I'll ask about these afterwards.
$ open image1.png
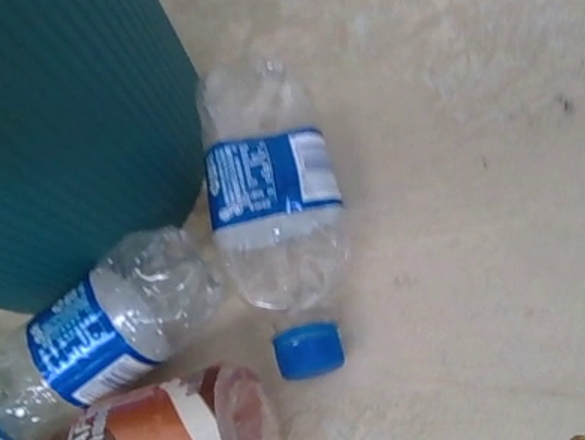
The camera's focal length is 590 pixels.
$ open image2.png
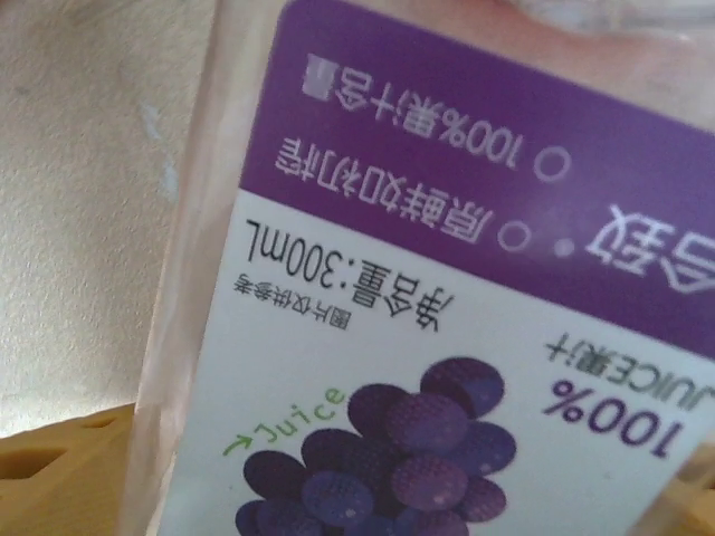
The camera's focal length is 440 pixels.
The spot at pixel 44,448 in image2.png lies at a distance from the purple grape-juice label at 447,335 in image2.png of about 7 centimetres.
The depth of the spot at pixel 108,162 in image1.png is 25 centimetres.
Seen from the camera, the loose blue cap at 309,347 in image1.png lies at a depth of 26 centimetres.
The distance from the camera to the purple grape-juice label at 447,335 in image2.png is 6 centimetres.
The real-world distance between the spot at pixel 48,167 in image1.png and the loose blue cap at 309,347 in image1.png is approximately 13 centimetres.
